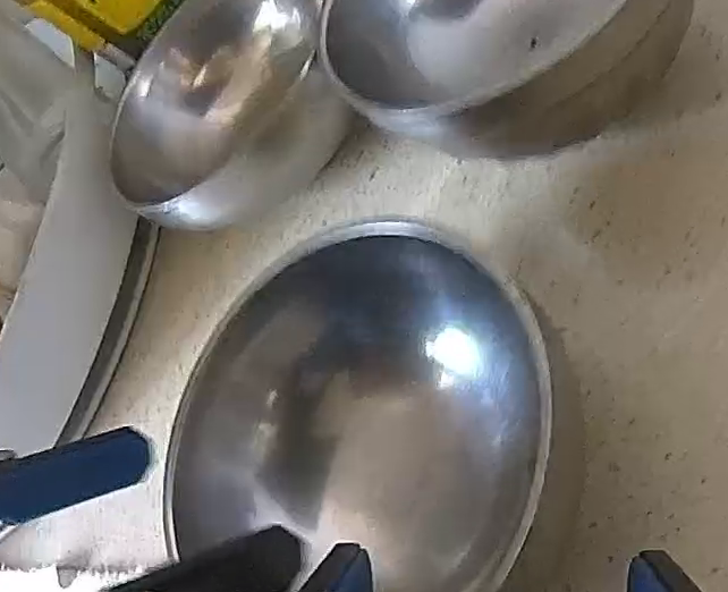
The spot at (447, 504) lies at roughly 18.8 cm from the camera.
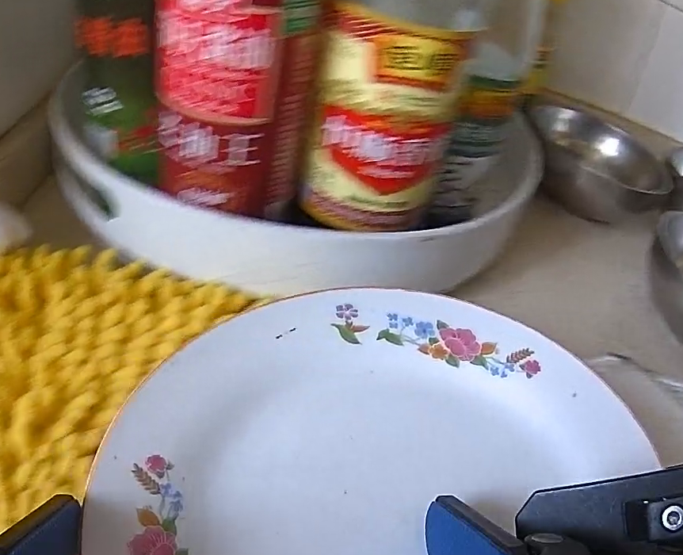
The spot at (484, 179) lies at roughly 31.6 cm from the camera.
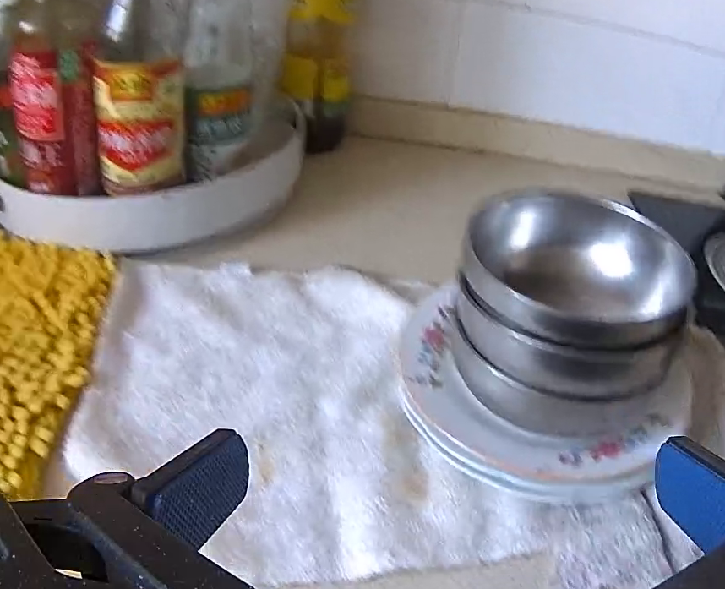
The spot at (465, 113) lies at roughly 66.8 cm from the camera.
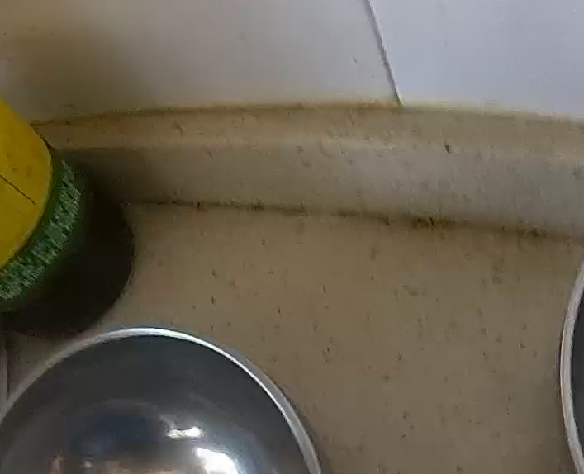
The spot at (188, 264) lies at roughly 23.0 cm from the camera.
